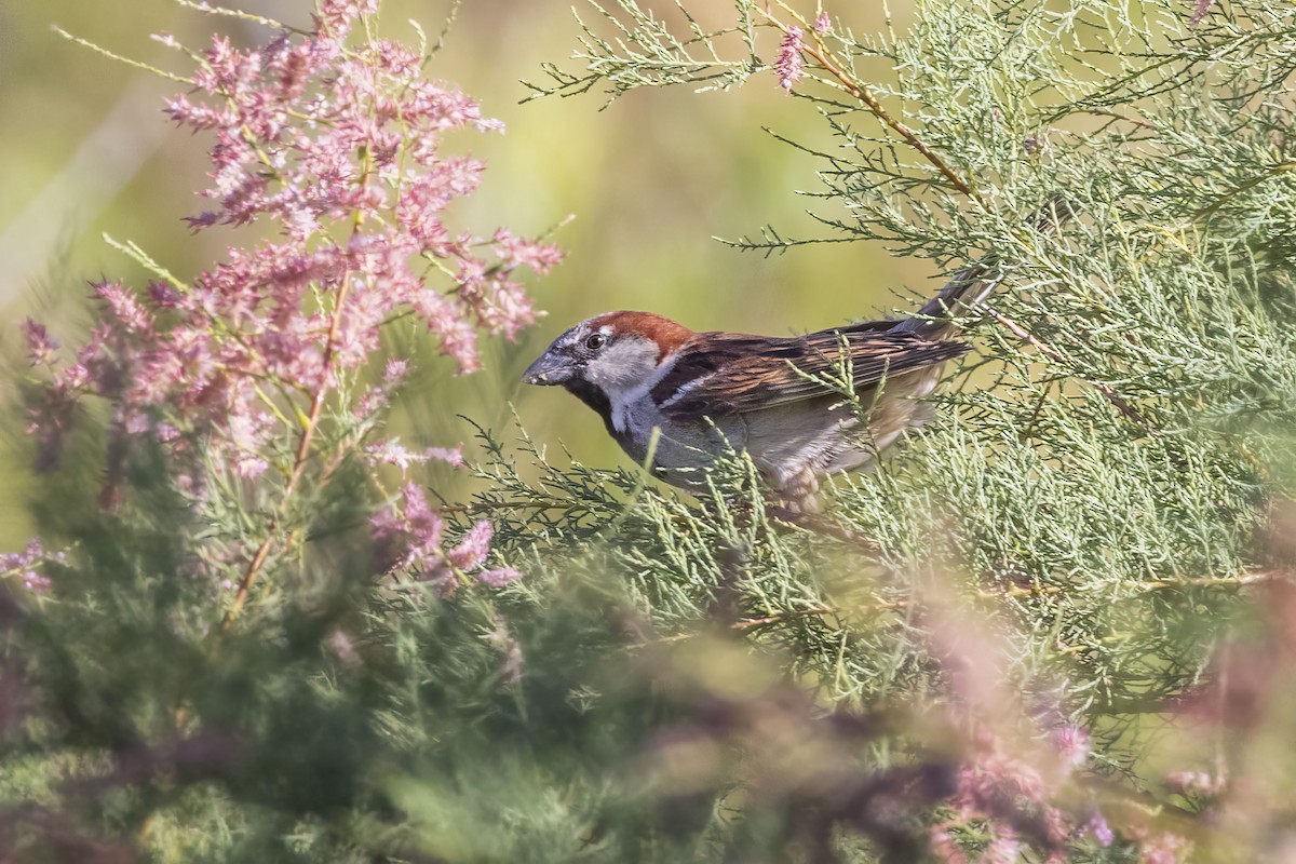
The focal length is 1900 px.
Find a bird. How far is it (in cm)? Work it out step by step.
Pixel: (767, 389)
Opposite edges: (526, 381), (970, 350)
Span in pixels = sqrt((970 - 526)**2 + (381 - 350)**2) = 445 px
Actual span ~ 12.2 cm
Depth = focal length * actual span / span in pixels = 1900 * 12.2 / 445 = 52.1 cm
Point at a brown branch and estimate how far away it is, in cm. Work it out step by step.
Pixel: (879, 111)
Opposite edges: (757, 8), (983, 202)
Span in pixels = sqrt((983 - 757)**2 + (202 - 8)**2) = 298 px
Actual span ~ 6.6 cm
Depth = focal length * actual span / span in pixels = 1900 * 6.6 / 298 = 42.1 cm
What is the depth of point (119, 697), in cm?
29.2
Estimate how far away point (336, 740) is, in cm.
29.0
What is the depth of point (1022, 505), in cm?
37.8
